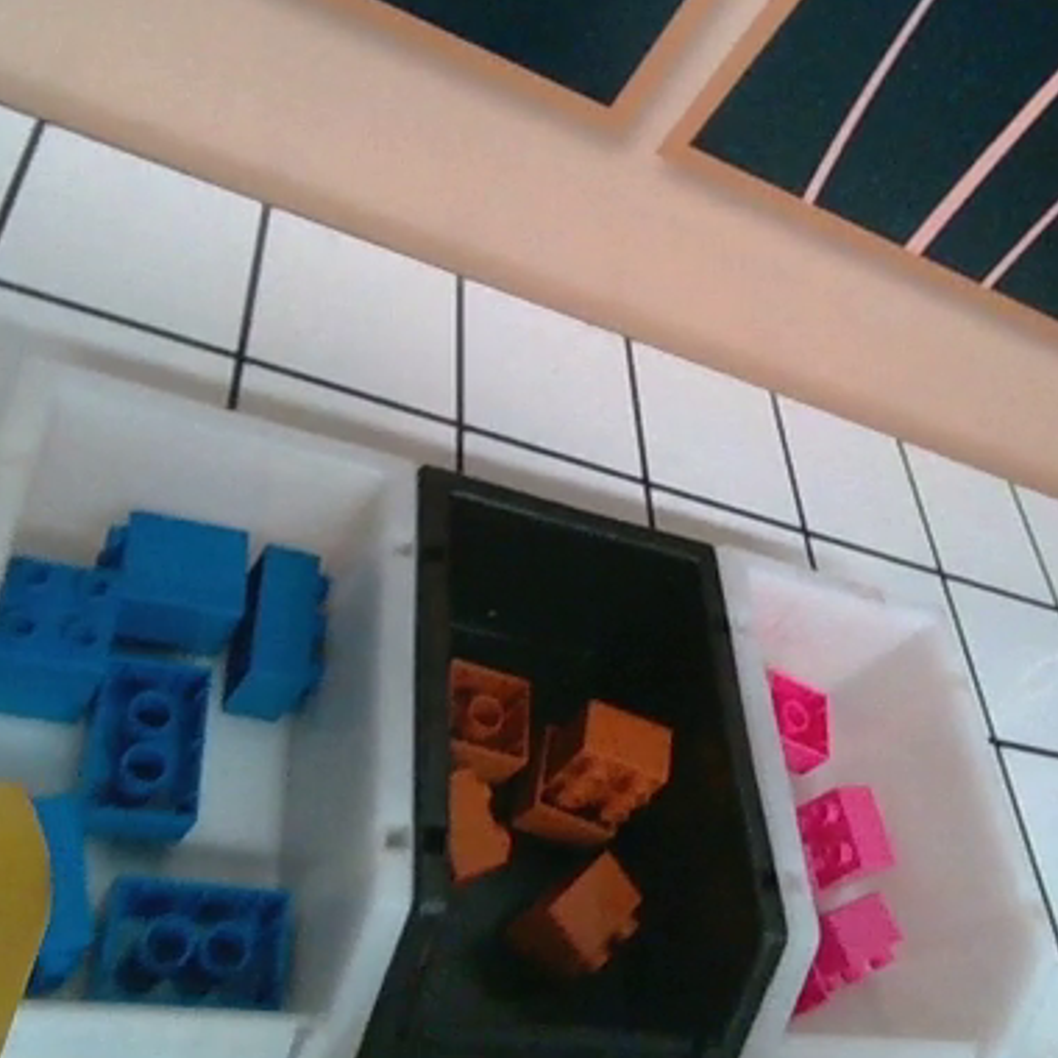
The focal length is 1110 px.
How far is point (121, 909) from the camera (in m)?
0.29
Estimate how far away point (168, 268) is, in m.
0.46
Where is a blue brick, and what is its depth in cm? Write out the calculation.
Pixel: (148, 722)
Endpoints: (136, 838), (151, 661)
Apparent size = sqrt((151 - 136)**2 + (838 - 661)**2) = 178 px
Physical size ~ 5.1 cm
Depth = focal length * physical size / apparent size = 1110 * 5.1 / 178 = 31.8 cm
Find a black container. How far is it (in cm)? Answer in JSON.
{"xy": [588, 605], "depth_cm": 41.6}
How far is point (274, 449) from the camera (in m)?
0.34
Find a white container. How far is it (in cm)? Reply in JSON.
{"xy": [959, 911], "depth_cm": 40.6}
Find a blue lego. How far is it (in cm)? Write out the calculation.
Pixel: (45, 655)
Endpoints: (26, 717), (69, 567)
Apparent size = sqrt((69 - 26)**2 + (717 - 567)**2) = 156 px
Physical size ~ 4.6 cm
Depth = focal length * physical size / apparent size = 1110 * 4.6 / 156 = 32.7 cm
